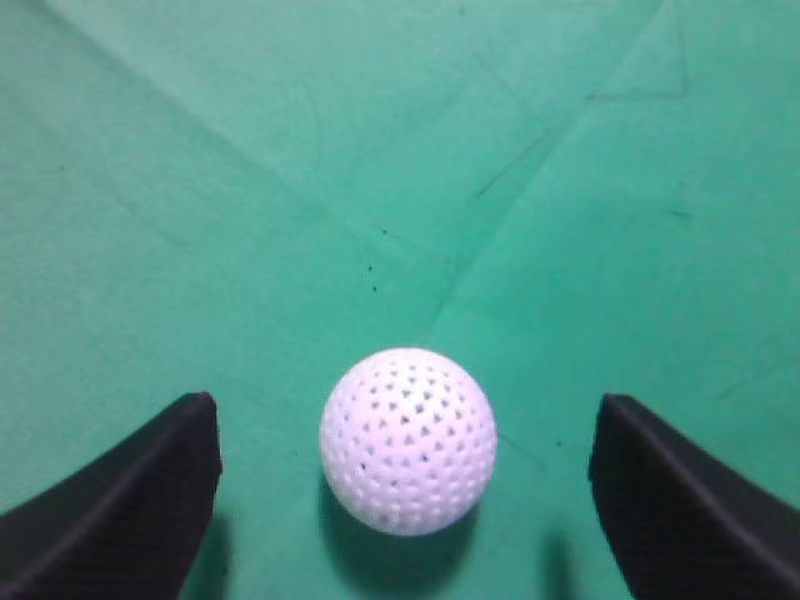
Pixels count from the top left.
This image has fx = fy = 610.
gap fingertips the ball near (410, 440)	0.003m.
